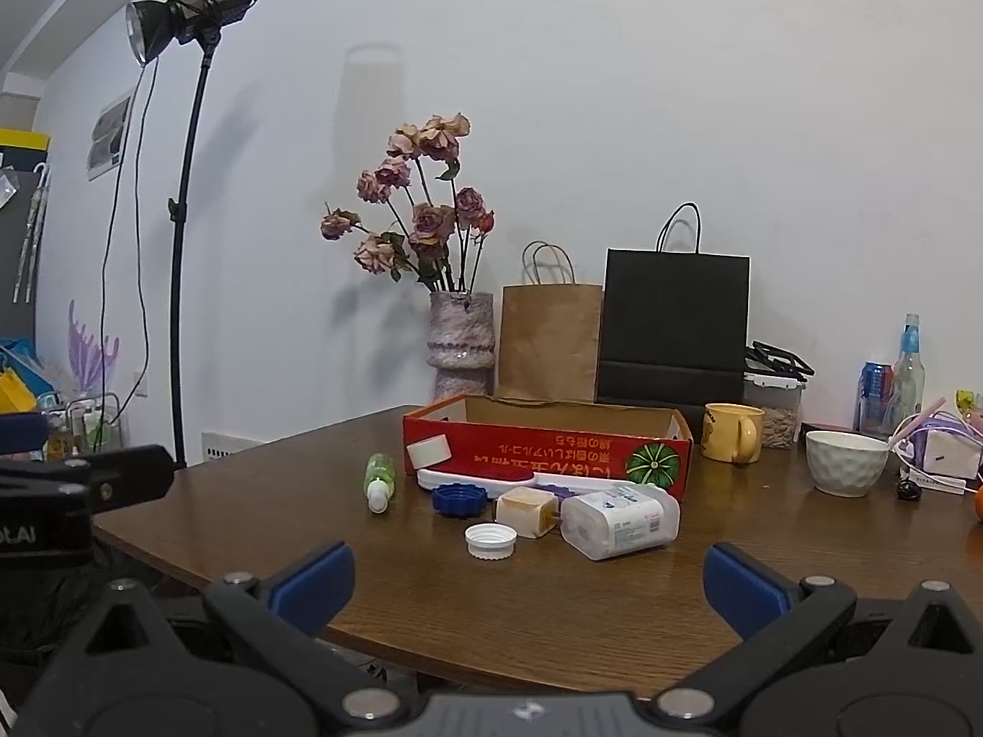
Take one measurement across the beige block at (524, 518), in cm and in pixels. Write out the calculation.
True size ≈ 4.6 cm
Edges: (520, 536), (533, 488)
Size in the image = sqrt((533 - 520)^2 + (536 - 488)^2) = 50 px
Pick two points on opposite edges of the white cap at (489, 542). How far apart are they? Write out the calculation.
True size ≈ 4.0 cm
Edges: (465, 542), (516, 542)
Size in the image = 516 - 465 = 51 px
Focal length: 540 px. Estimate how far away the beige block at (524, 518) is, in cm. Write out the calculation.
Distance = focal length * true size / size in the image = 540 * 4.6 / 50 = 49.7 cm
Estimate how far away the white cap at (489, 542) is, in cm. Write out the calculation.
Distance = focal length * true size / size in the image = 540 * 4.0 / 51 = 42.4 cm
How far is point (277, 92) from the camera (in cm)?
118.7
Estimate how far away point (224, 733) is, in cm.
4.4
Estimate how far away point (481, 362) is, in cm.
102.9
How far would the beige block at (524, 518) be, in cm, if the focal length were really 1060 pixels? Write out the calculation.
Distance = focal length * true size / size in the image = 1060 * 4.6 / 50 = 97.5 cm
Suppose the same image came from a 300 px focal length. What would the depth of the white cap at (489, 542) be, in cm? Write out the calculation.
Distance = focal length * true size / size in the image = 300 * 4.0 / 51 = 23.5 cm
